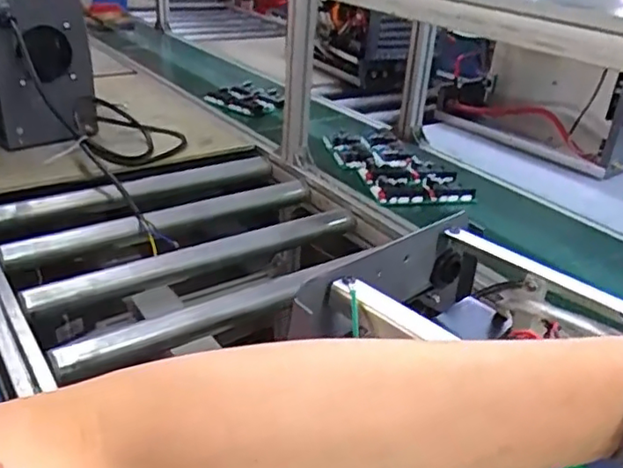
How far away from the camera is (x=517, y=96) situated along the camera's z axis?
5.691 feet

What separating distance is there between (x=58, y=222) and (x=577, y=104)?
1258mm

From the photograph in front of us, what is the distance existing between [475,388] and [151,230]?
929 mm

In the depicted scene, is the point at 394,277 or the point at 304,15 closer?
the point at 394,277

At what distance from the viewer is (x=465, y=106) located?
1.630 m

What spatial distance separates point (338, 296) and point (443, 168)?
99.6cm

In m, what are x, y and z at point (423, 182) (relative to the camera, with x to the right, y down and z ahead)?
(0.227, -0.104, 1.230)

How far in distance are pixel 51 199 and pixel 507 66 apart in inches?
47.56

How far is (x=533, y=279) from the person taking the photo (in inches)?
14.99

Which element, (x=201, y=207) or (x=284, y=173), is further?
(x=284, y=173)

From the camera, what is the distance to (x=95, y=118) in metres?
1.364

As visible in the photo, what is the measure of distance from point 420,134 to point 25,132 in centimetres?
89.6

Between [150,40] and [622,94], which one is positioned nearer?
[622,94]

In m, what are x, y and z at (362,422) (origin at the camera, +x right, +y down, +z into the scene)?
(0.018, 0.069, 0.221)

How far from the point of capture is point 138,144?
4.602ft

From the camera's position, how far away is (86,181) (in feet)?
3.856

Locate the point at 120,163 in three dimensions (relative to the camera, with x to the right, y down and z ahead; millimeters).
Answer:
(-389, -144, 1234)

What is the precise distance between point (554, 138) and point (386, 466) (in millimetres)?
1517

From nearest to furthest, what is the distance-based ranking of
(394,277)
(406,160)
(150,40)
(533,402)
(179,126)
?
(533,402) → (394,277) → (406,160) → (179,126) → (150,40)

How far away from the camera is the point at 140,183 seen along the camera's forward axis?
1.239 metres

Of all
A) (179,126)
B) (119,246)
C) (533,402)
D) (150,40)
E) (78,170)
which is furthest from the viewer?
(150,40)

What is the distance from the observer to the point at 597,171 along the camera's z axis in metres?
1.366

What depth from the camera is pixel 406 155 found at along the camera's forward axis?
1338 mm
